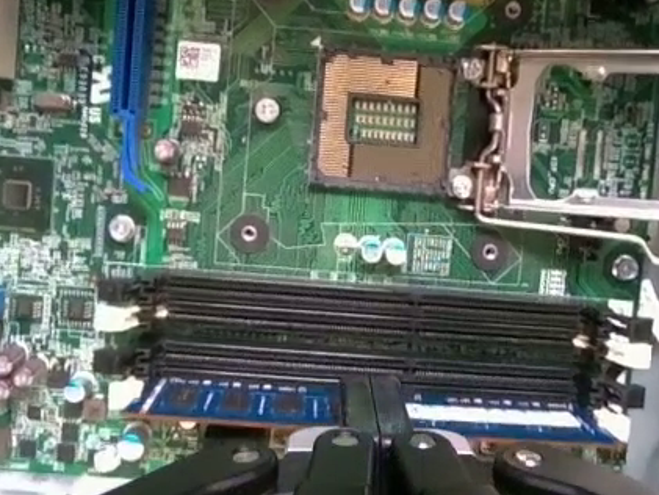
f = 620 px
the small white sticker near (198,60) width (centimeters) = 1.3
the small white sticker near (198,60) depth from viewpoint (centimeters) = 18.7
